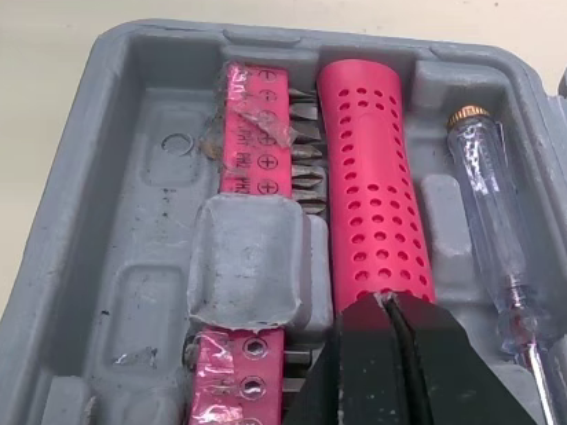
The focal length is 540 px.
Operator: Tell me how wide the pink handle is. Answer in cm.
Robot: 1.9 centimeters.
Operator: How far into the scene is the pink handle, counting from the camera (cm)?
Robot: 11.7 centimeters.
